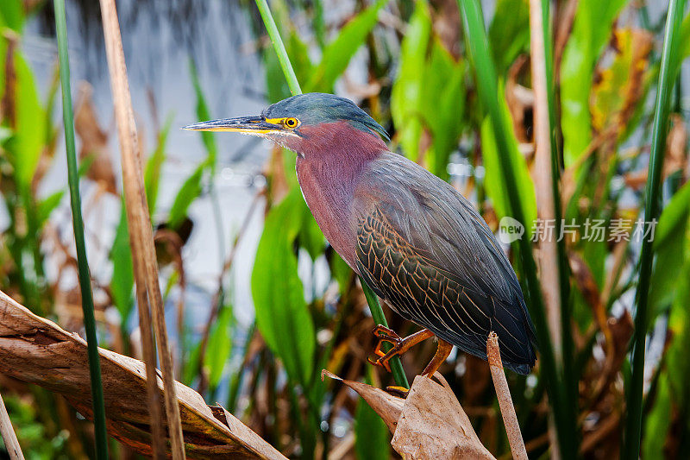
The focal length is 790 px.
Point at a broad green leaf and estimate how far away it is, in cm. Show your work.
Pixel: (283, 291)
Opposite edges: (276, 206), (291, 379)
Size in the image = √((291 − 276)² + (379 − 206)²) = 174 px
Real size ≈ 15.8 cm
Depth = focal length × real size ÷ size in the image = 790 × 15.8 ÷ 174 = 71.7 cm
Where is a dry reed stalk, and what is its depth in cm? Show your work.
Pixel: (504, 399)
Opposite edges: (489, 333), (520, 459)
Size in the image = √((520 − 489)² + (459 − 333)²) = 130 px
Real size ≈ 7.7 cm
Depth = focal length × real size ÷ size in the image = 790 × 7.7 ÷ 130 = 46.8 cm
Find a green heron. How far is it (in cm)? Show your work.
Pixel: (398, 230)
Opposite edges: (276, 103), (530, 368)
Size in the image = √((530 − 276)² + (368 − 103)²) = 367 px
Real size ≈ 23.0 cm
Depth = focal length × real size ÷ size in the image = 790 × 23.0 ÷ 367 = 49.5 cm
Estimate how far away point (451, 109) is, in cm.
82.9
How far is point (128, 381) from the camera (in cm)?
47.9
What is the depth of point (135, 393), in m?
0.485
